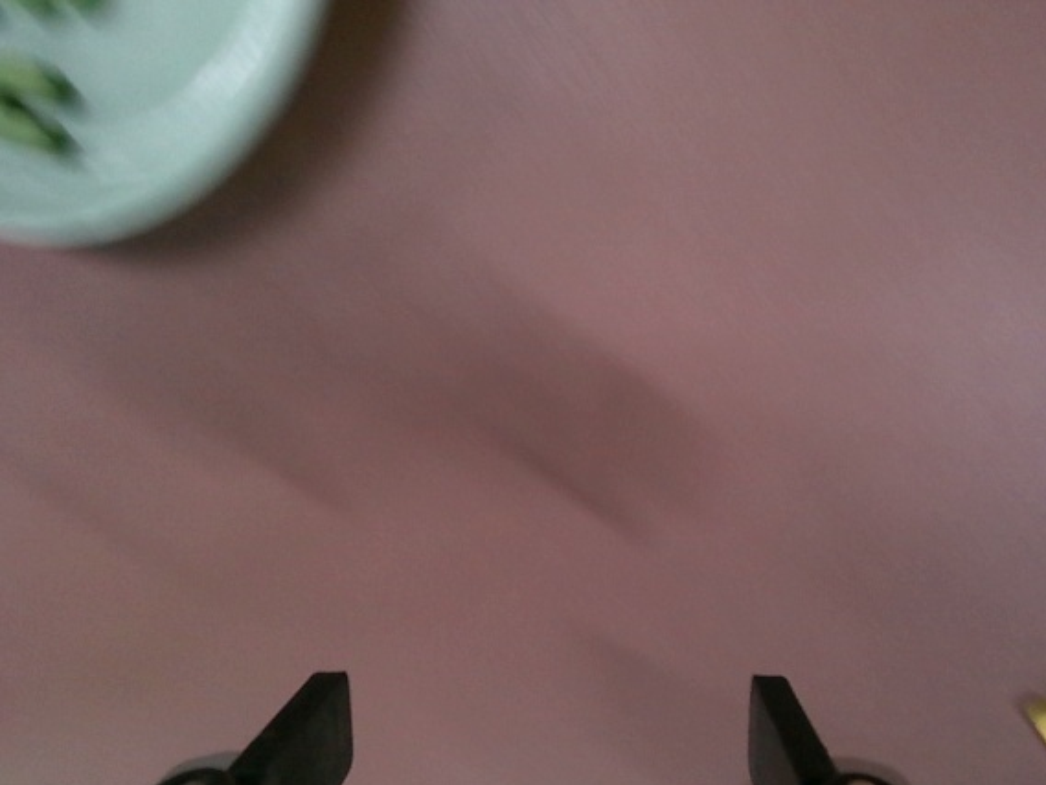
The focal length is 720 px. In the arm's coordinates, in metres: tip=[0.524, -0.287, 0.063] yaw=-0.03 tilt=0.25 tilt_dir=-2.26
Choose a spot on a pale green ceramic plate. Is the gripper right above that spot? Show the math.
Pale green ceramic plate: pixel (181, 81)
Going straight down, the gripper lands at: (595, 579)
Error right in the image ≈ -0.112 m
Error up in the image ≈ 0.151 m
Image right, in the arm's axes = (cos(yaw), sin(yaw)) = (cos(-0.03), sin(-0.03)) = (1.000, -0.030)
Image up, in the arm's axes = (-sin(yaw), cos(yaw)) = (0.030, 1.000)
Move = error right × image right + error up × image up = -0.112 × (1.000, -0.030) + 0.151 × (0.030, 1.000) = (-0.107, 0.154) m
Target = tip + move = (0.524, -0.287) + (-0.107, 0.154) = (0.417, -0.133) m
Length of the move = √((-0.107)² + 0.154²) = 0.188 m
Lined up (within 0.02 m)? 0.188 ≥ 0.02, so no
